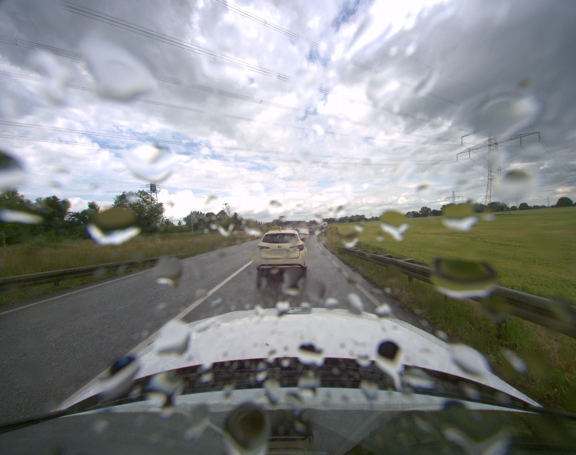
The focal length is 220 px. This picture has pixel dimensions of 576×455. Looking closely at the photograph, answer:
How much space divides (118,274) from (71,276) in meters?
1.28

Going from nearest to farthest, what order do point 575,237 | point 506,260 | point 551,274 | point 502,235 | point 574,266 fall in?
point 551,274 < point 574,266 < point 506,260 < point 575,237 < point 502,235

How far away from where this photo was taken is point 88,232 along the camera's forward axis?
38.1 metres

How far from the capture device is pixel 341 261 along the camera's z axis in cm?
939

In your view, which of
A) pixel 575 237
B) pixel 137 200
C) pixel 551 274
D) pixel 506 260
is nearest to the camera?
pixel 551 274

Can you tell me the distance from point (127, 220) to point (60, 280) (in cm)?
6239

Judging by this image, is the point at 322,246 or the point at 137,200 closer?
the point at 322,246

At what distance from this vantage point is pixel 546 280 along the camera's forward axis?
286 inches

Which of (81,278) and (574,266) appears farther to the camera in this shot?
(574,266)

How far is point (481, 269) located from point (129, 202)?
66231 mm

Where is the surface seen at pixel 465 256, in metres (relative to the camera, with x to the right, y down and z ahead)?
(10.38, 1.75, 12.87)

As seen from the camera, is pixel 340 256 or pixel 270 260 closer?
pixel 270 260

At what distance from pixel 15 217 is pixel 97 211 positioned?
43108 mm

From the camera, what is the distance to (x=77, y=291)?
5.54 m

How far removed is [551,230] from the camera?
2607cm

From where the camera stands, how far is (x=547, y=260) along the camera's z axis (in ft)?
34.9

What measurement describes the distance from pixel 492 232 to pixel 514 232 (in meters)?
3.05

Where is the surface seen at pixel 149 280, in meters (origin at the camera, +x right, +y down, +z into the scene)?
(-4.41, 1.66, 6.66)

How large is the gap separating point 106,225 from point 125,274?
179 ft

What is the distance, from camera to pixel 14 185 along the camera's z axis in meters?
33.8

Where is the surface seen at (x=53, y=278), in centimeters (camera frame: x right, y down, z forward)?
(-649, 140, 588)

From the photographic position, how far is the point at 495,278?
6965 millimetres

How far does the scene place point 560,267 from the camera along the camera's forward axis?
9.38 meters
